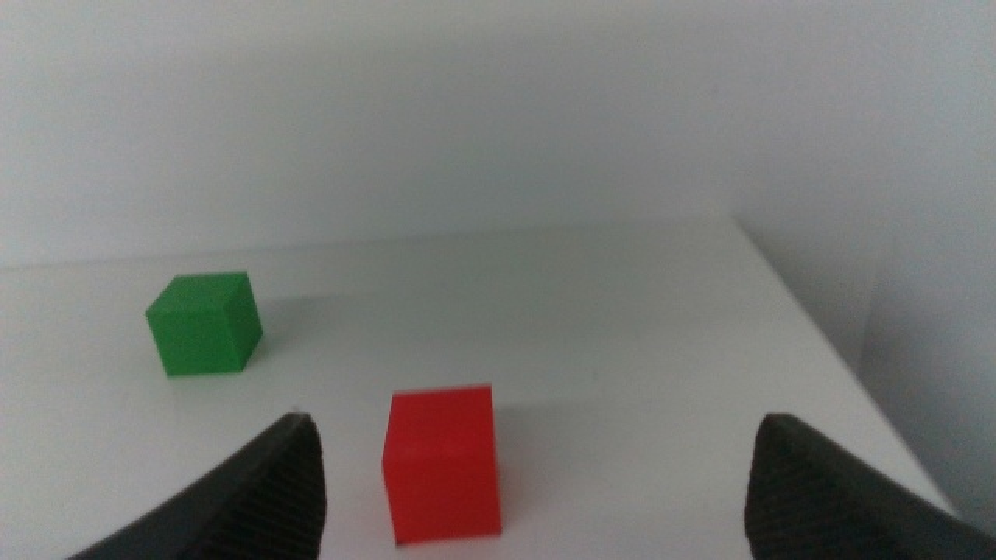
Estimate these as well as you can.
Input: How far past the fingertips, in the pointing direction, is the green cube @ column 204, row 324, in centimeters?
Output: 31.1 centimeters
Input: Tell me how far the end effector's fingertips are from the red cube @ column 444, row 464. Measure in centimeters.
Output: 19.5 centimeters
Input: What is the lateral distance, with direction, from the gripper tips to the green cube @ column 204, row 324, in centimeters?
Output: Left by 19.5 centimeters
